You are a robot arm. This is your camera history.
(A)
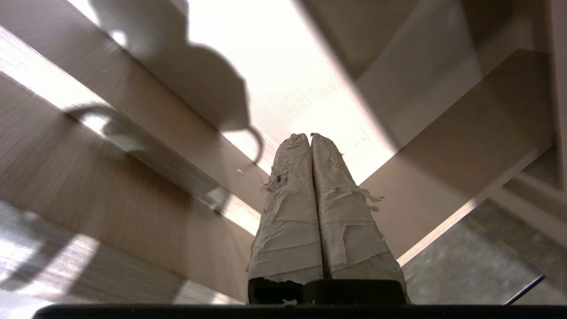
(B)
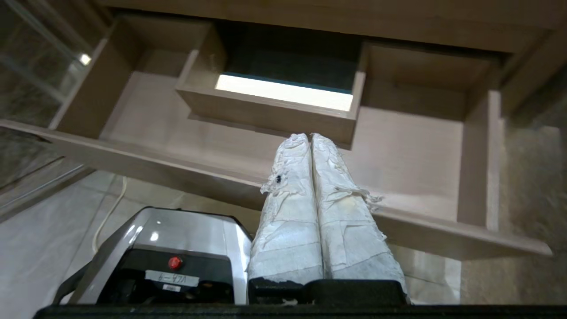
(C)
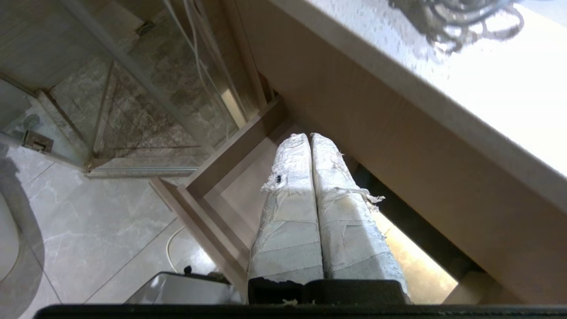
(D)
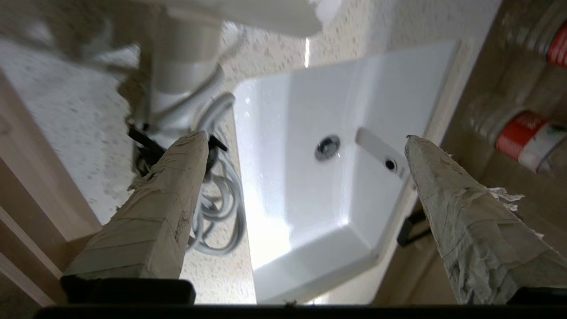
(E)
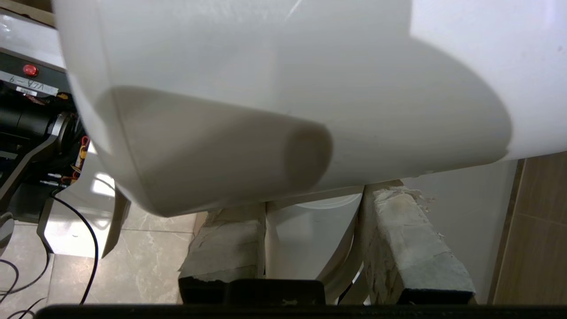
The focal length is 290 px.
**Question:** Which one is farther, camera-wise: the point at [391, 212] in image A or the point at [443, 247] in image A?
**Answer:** point at [443, 247] in image A

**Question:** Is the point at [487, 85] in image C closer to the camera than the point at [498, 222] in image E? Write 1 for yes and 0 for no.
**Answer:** 1

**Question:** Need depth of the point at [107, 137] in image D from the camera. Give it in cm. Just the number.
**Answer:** 22.1

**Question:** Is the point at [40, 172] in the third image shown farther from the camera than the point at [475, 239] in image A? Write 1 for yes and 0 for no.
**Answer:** 1

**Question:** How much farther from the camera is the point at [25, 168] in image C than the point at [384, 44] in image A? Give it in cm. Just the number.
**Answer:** 94.9

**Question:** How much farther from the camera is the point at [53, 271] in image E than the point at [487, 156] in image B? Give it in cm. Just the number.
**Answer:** 41.1

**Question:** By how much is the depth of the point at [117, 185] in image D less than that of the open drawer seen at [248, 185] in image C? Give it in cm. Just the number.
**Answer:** 63.6

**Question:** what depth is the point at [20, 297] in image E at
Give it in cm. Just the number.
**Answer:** 92.1

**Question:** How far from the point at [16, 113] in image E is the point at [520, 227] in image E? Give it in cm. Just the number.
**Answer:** 159.5

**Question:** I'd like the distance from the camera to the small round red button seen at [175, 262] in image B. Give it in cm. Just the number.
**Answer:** 62.9

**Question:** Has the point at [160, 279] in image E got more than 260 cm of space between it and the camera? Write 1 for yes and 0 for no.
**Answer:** 0

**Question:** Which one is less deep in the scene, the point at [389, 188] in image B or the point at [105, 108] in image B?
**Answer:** point at [389, 188] in image B

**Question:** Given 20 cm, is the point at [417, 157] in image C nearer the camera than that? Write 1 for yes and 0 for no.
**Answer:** 0

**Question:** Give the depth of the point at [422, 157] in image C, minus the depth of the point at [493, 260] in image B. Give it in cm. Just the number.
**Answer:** -23.9

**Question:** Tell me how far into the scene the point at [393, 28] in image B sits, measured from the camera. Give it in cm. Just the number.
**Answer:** 56.5

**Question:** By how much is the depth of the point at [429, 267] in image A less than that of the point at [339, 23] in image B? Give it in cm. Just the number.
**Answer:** 18.2

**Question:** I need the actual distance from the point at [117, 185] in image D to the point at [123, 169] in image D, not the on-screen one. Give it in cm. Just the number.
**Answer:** 1.8

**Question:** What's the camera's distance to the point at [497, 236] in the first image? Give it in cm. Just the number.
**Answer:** 37.2

